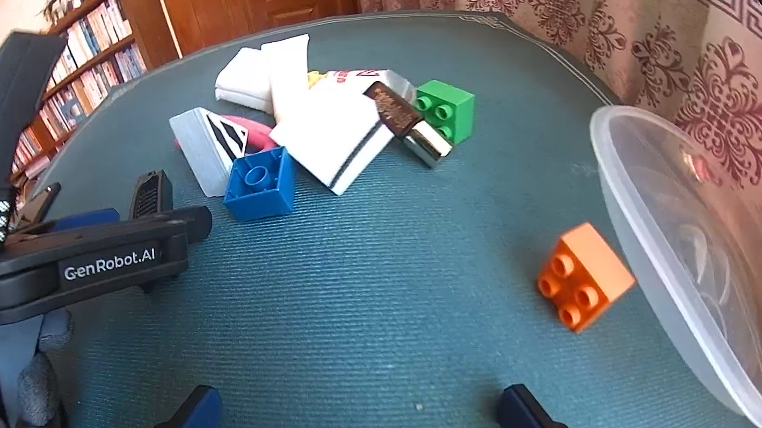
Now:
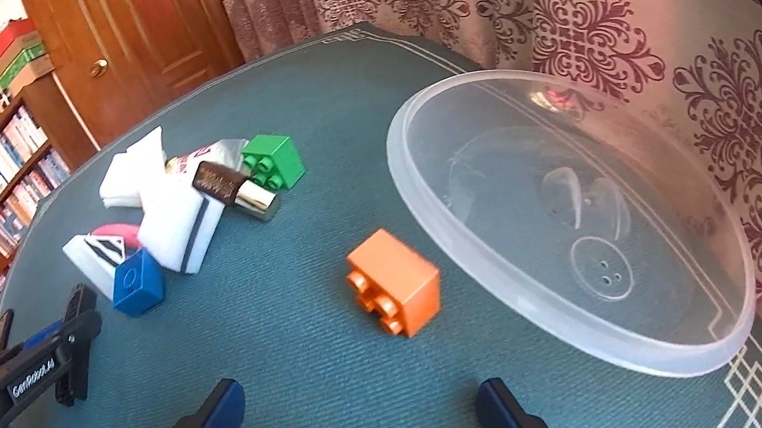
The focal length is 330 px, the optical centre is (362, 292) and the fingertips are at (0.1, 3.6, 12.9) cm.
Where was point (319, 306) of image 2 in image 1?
[492, 275]
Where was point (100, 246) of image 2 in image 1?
[222, 130]
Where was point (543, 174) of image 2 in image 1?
[678, 224]
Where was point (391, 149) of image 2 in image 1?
[599, 148]
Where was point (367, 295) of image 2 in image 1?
[565, 280]
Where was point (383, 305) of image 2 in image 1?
[589, 295]
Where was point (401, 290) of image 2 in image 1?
[609, 286]
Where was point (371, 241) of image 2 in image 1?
[581, 230]
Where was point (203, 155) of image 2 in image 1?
[372, 77]
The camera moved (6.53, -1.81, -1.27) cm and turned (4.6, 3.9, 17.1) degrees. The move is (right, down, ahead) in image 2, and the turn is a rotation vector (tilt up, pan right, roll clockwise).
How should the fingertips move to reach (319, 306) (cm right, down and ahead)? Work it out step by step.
Match in image 1: (492, 275)
Lens distortion: small
Corrected for the turn = (492, 275) rotated by (-4.6, -3.9, -17.1) degrees = (460, 268)
Disparity in x = 460 − 319 = 141 px
Pixels from centre = 460 − 362 = 98 px
Depth = (focal length × move right − pixels from centre × move ahead) / disparity = (330 × 6.53 − 98 × (-1.27)) / 141 = (2154.9 − (-124.46)) / 141 = 2279.36 / 141 = 16.2 cm
Right of the camera = (x − centre x) × depth / focal length = (319 − 362) × 16.2 / 330 = -2.1 cm
Down from the camera = (y − centre y) × depth / focal length = (306 − 292) × 16.2 / 330 = 0.7 cm
Offset = (right, down, depth) − fingertips = (-2.1, 0.7, 16.2) − (0.1, 3.6, 12.9) = (-2.2, -2.9, 3.3) cm
Is that point where the fingertips would close? no
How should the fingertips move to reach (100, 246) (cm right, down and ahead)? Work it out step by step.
Match in image 1: (222, 130)
Lens distortion: too large to triangulate
Depth ≈ 16.6 cm
Right of the camera ≈ -17.4 cm
Down from the camera ≈ -3.1 cm
Offset = (right, down, depth) − fingertips = (-17.4, -3.1, 16.6) − (0.1, 3.6, 12.9) = (-17.5, -6.7, 3.7) cm
Is that point where the fingertips would close? no
